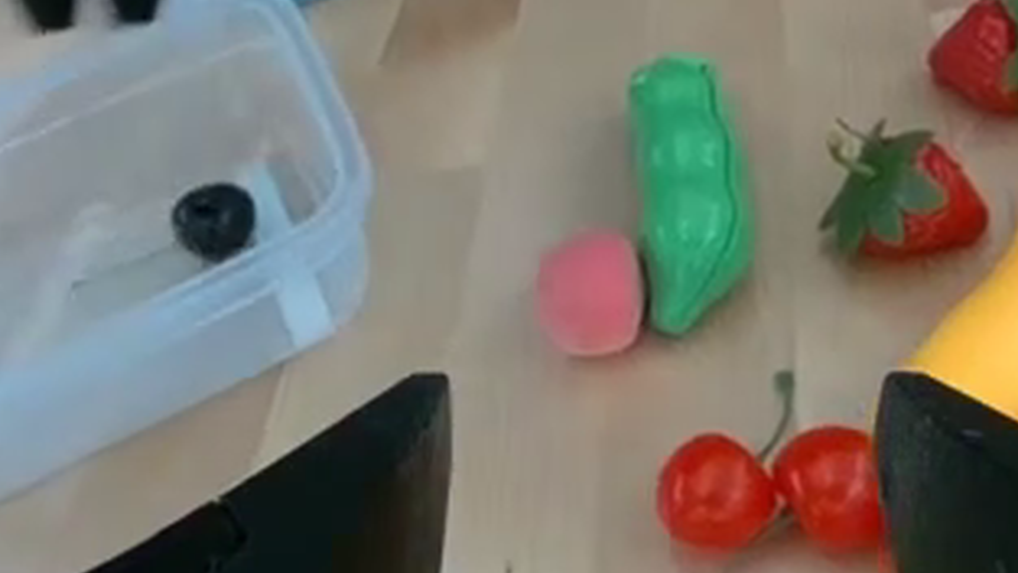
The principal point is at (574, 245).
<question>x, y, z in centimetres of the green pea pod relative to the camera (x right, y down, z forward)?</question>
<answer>(3.0, -1.5, 27.2)</answer>
